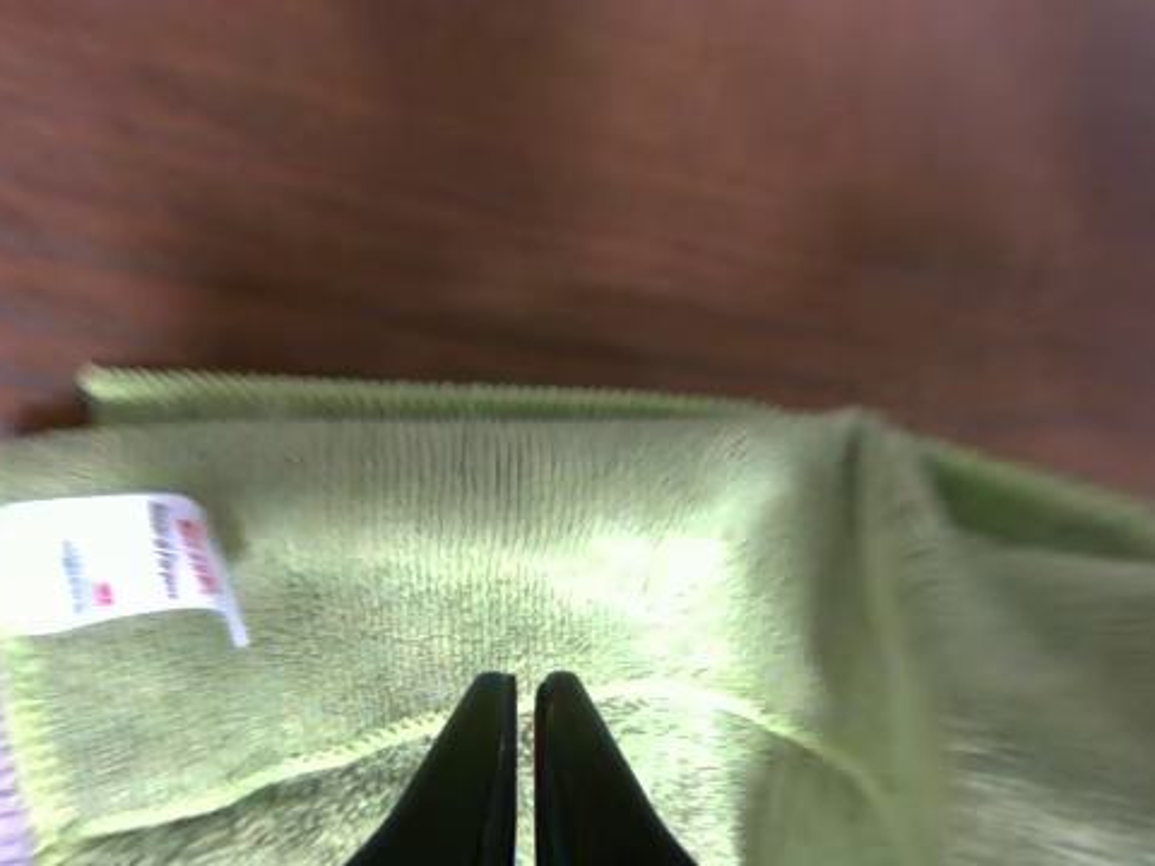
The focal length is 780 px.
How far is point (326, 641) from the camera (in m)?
0.151
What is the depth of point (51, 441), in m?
0.131
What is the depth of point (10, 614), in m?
0.130
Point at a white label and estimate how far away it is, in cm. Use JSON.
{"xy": [107, 566], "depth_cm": 12.9}
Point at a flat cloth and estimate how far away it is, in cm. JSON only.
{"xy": [540, 520], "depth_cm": 16.5}
